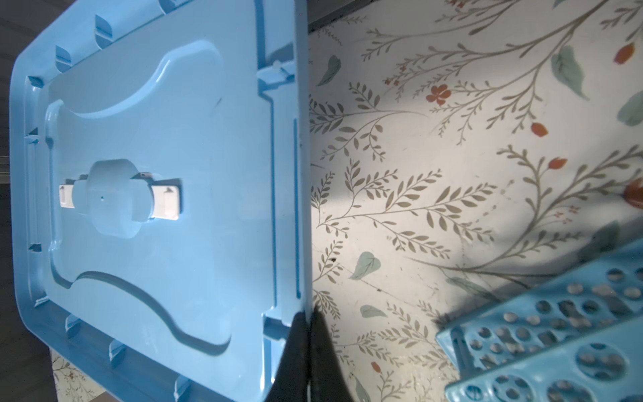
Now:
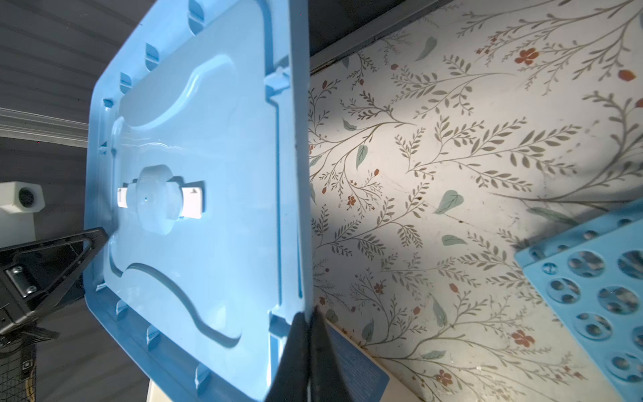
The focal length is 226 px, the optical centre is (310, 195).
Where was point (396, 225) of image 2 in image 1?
hidden
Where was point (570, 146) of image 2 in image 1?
[487, 208]
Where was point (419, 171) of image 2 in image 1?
[331, 226]
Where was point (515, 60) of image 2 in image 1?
[427, 98]
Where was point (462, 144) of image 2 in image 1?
[376, 196]
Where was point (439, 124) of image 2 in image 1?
[350, 170]
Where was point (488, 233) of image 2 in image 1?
[408, 305]
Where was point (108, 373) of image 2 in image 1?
out of view
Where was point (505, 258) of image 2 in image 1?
[426, 334]
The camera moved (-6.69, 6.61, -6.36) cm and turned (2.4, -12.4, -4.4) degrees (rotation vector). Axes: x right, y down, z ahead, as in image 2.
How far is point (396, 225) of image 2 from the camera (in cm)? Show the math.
Same point in image 1: hidden, so can't triangulate
Depth ≈ 28.3 cm
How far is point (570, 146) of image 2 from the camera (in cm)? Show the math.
Same point in image 1: (487, 208)
Lens distortion: small
Without the rotation = (487, 208) rotated by (-2.4, 12.4, 4.4) degrees = (583, 241)
Disparity in y = 241 - 146 = 95 px
Pixels from centre = 241 - 195 = 46 px
Depth = (focal length · move down - pixels from centre · move ahead) / disparity = (226 · 6.61 - 46 · (-6.36)) / 95 = (1493.86 - (-292.56)) / 95 = 1786.42 / 95 = 18.8 cm
